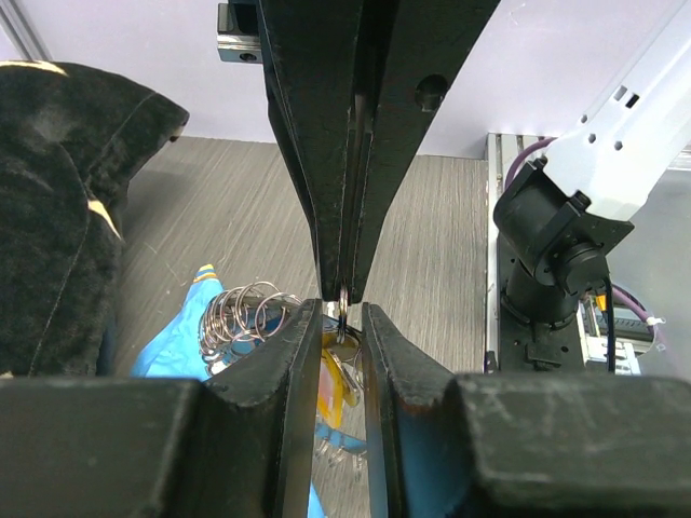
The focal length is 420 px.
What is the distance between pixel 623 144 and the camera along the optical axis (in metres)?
0.263

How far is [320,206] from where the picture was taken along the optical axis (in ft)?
0.398

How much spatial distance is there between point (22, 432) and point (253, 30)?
129mm

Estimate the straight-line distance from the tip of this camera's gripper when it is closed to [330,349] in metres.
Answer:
0.017

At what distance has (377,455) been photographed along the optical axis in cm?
9.1

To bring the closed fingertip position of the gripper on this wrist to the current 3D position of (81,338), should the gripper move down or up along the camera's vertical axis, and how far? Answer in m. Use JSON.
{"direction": "down", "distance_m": 0.039}

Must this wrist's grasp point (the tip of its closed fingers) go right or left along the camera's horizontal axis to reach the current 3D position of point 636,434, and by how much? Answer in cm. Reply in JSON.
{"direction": "right", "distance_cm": 2.4}

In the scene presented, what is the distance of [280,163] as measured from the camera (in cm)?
60.8

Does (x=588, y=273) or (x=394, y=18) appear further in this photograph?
(x=588, y=273)

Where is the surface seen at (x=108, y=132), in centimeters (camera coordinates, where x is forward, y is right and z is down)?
(41.9, -23.7, -12.9)

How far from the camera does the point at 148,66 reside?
2.193 ft

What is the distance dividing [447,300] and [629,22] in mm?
402

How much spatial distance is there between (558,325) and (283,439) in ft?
1.223

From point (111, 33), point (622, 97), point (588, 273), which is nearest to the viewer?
point (622, 97)

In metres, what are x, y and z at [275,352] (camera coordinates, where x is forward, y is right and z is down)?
(0.095, -0.016, 0.020)

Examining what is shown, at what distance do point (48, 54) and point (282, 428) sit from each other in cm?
86.7

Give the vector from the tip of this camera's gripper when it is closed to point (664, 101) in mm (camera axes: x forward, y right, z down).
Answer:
(96, 189, -110)

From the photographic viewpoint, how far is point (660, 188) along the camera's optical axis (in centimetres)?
52.0

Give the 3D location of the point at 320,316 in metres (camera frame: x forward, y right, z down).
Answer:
(0.140, -0.008, 0.018)

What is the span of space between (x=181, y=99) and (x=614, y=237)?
2.176ft

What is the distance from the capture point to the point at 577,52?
52.7 cm

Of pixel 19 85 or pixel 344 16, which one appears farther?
pixel 19 85

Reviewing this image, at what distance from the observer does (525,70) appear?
0.556 meters

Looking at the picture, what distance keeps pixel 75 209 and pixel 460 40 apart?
0.346 meters

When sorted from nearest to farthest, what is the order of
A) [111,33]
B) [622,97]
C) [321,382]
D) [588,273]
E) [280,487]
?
[280,487] → [321,382] → [622,97] → [588,273] → [111,33]

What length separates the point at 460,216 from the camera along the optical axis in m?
0.512

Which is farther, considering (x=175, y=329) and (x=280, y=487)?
(x=175, y=329)
